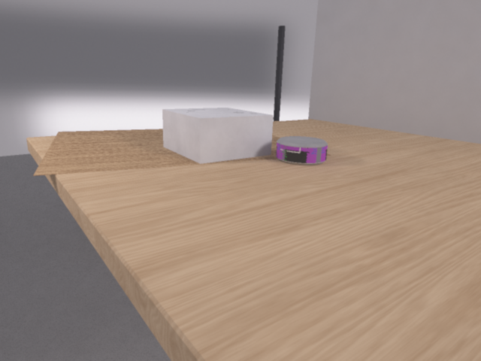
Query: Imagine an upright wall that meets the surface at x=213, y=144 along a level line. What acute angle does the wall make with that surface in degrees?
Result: 0
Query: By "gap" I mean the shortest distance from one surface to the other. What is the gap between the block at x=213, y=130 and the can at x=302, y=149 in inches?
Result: 0.7
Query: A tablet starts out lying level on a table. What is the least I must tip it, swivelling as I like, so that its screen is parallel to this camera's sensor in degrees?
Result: 73
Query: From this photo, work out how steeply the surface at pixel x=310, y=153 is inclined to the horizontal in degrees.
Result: 90
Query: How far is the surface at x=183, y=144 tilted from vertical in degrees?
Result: 0
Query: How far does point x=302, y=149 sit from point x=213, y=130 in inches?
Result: 5.6
